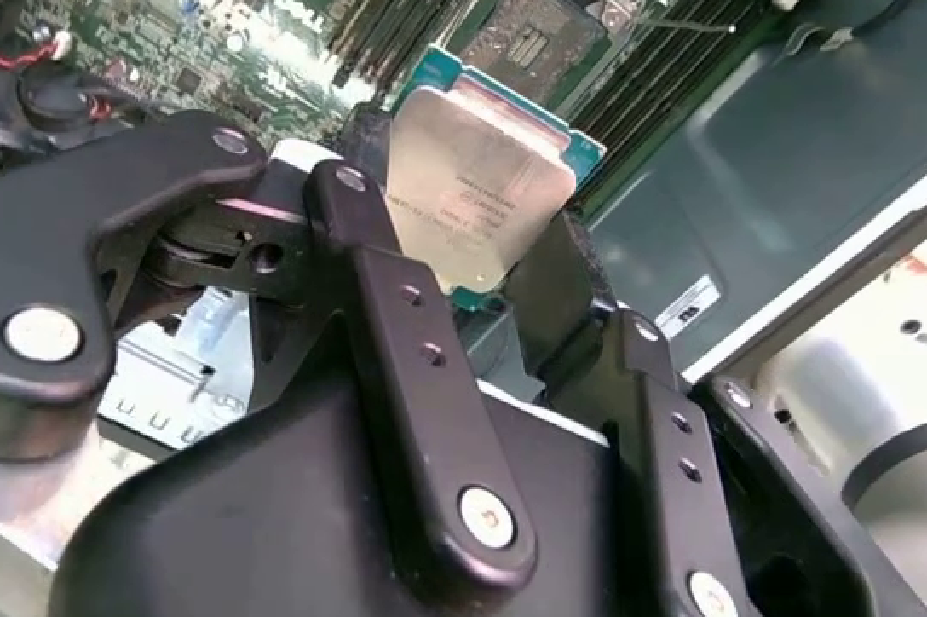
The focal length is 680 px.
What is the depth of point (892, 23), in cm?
26.2
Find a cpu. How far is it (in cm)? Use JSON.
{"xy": [483, 178], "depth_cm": 14.4}
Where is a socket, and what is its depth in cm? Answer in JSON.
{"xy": [549, 26], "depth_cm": 32.4}
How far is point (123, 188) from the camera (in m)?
0.083
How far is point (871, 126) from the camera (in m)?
0.244
